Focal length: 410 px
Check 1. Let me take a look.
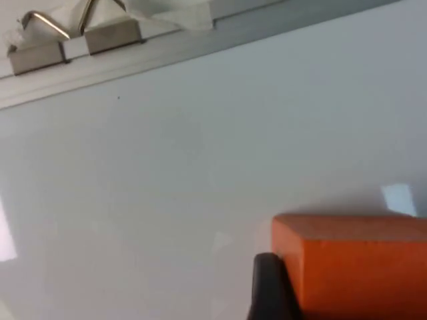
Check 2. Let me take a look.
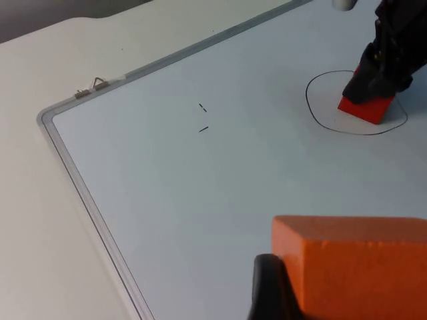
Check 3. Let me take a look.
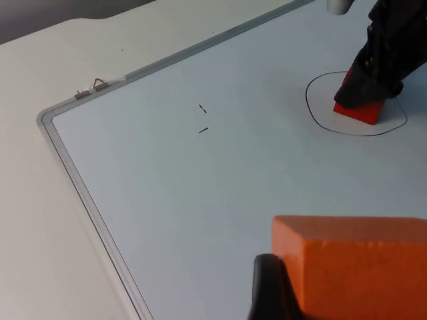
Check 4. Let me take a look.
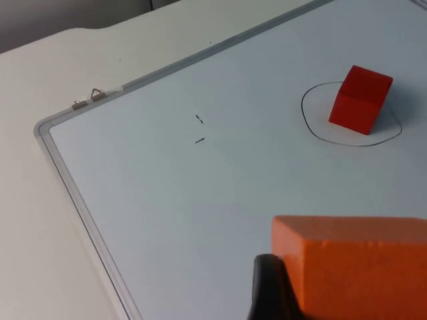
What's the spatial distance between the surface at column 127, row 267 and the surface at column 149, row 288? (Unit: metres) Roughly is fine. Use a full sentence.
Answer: Measured point to point, the surface at column 127, row 267 and the surface at column 149, row 288 are 0.03 m apart.
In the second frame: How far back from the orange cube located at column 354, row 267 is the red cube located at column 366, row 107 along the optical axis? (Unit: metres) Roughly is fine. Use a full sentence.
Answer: The range offset of the red cube located at column 366, row 107 beyond the orange cube located at column 354, row 267 is 0.38 m.
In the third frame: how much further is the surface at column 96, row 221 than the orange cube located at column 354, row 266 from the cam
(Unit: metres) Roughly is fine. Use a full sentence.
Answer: The difference in camera distance, the surface at column 96, row 221 minus the orange cube located at column 354, row 266, is 0.34 m.
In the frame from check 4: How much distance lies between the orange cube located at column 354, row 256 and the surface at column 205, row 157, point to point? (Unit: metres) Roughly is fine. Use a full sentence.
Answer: A string stretched from the orange cube located at column 354, row 256 to the surface at column 205, row 157 would measure 0.39 m.
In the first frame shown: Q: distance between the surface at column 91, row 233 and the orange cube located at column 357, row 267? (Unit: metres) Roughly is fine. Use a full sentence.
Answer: The distance of the surface at column 91, row 233 from the orange cube located at column 357, row 267 is about 0.10 m.
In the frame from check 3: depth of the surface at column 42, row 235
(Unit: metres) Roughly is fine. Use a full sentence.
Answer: From where the picture was taken, the surface at column 42, row 235 is about 0.43 m away.
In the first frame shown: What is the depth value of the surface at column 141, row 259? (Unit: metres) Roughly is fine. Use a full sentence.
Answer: The z-distance from the camera to the surface at column 141, row 259 is 0.15 m.
